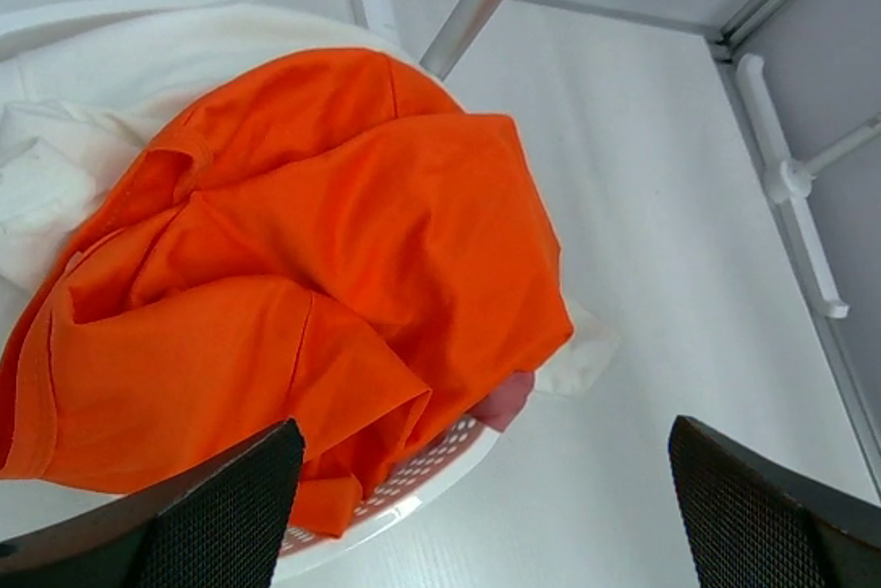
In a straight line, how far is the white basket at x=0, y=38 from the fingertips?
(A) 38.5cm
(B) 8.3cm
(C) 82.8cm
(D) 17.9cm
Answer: (A)
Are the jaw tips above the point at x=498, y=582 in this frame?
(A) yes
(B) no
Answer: (A)
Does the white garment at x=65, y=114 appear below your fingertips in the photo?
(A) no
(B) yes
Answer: (A)
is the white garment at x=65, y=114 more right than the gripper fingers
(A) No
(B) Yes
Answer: (A)
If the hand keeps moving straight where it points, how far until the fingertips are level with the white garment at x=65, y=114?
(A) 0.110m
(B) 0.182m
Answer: (B)
